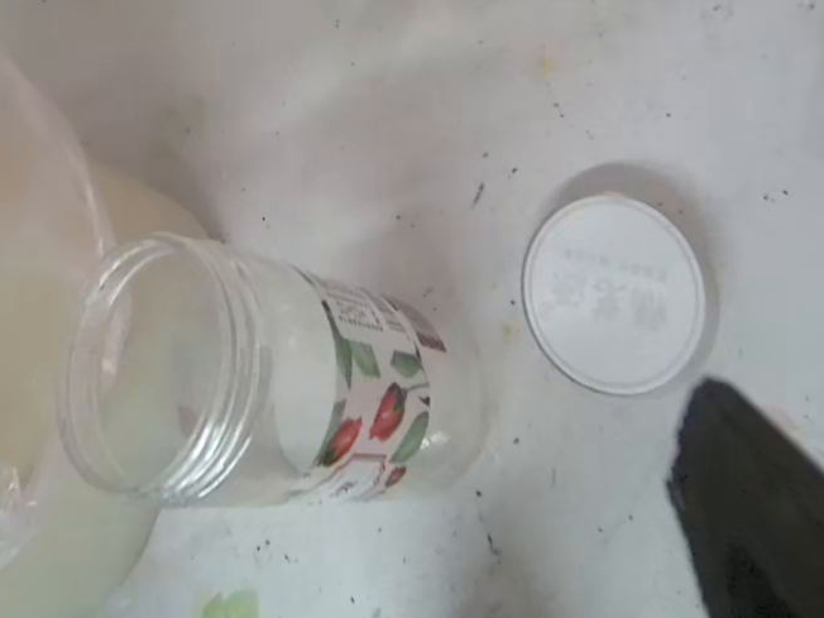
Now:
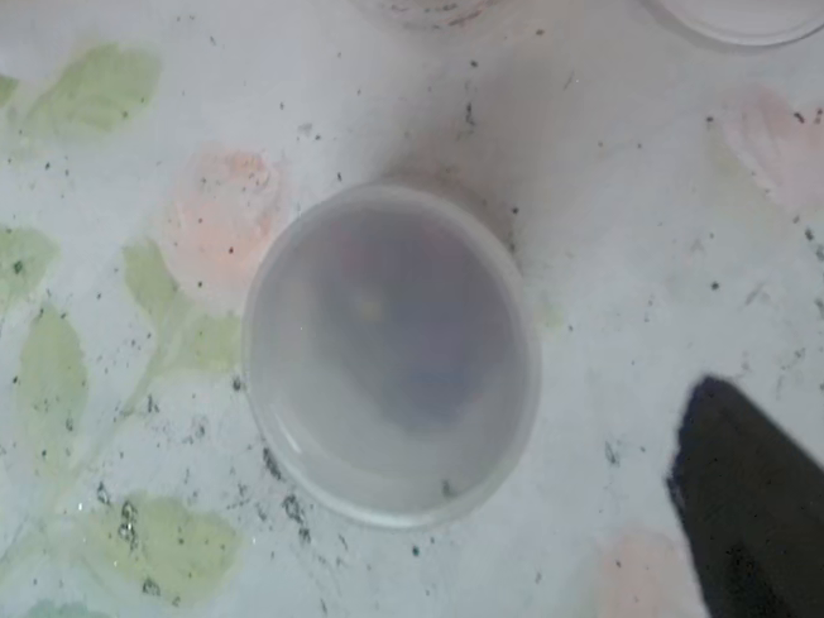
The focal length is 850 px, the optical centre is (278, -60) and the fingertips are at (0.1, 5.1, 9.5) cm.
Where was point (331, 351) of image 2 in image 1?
out of view
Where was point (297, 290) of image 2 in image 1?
out of view
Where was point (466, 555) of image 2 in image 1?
out of view
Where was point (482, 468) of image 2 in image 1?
out of view
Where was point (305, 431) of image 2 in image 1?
out of view
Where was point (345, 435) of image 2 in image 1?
out of view
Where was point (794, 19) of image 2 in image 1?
[676, 347]
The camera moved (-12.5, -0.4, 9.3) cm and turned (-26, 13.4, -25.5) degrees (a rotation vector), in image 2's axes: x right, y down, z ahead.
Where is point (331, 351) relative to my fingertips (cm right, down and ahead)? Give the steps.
In image 1: out of view, so can't triangulate
Estimated depth ≈ 15.8 cm
Right of the camera ≈ 1.0 cm
Down from the camera ≈ 7.1 cm
Offset = (right, down, depth) - fingertips = (1.0, 7.1, 15.8) - (0.1, 5.1, 9.5) = (0.9, 2.0, 6.3) cm
Between the fingers? no
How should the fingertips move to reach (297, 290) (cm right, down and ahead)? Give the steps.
In image 1: out of view, so can't triangulate
Estimated depth ≈ 16.3 cm
Right of the camera ≈ 0.4 cm
Down from the camera ≈ 6.2 cm
Offset = (right, down, depth) - fingertips = (0.4, 6.2, 16.3) - (0.1, 5.1, 9.5) = (0.3, 1.1, 6.8) cm
Between the fingers? no
